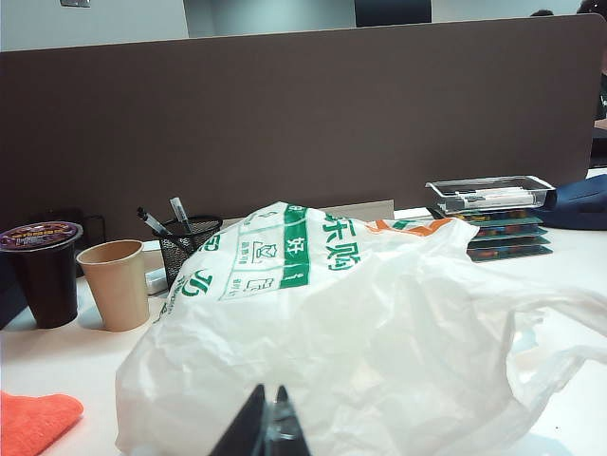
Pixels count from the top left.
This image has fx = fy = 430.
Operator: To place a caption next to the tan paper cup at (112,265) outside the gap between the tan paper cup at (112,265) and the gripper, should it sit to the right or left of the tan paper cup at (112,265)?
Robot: left
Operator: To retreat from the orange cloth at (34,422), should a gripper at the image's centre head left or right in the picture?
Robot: right
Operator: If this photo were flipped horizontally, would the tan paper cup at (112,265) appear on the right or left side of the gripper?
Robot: right
